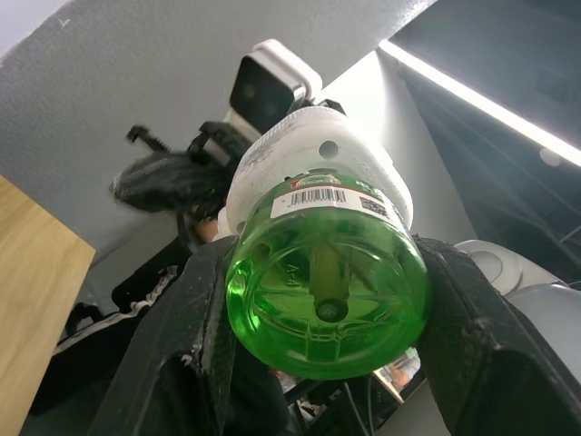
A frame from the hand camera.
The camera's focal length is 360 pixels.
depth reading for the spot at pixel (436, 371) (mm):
75
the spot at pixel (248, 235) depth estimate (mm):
76
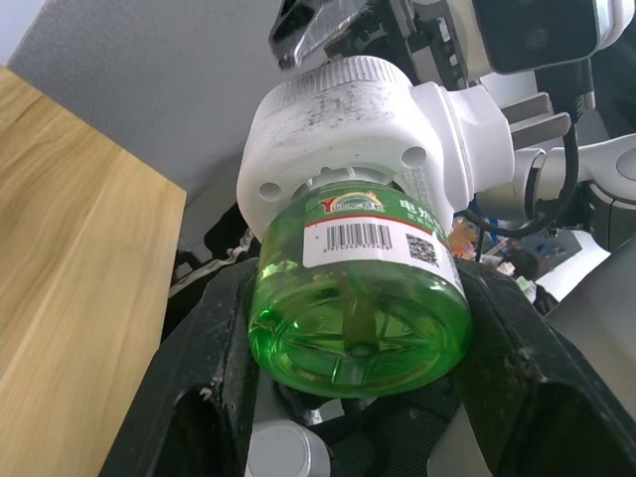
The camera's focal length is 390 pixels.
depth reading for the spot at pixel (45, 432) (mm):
241
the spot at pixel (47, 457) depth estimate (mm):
233
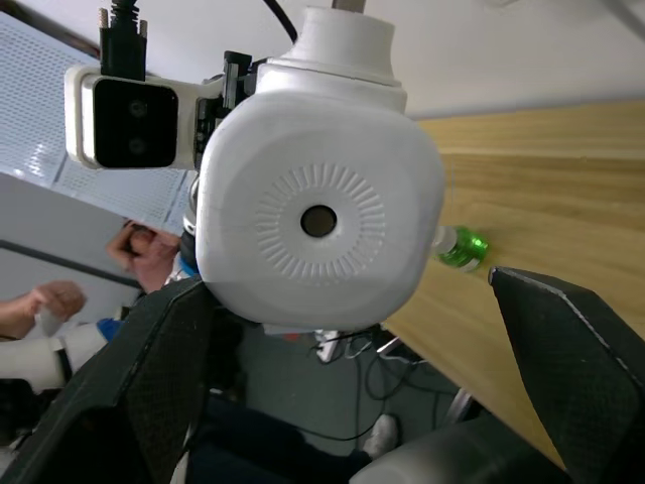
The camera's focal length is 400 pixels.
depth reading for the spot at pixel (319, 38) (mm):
81
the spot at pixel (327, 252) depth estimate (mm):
88
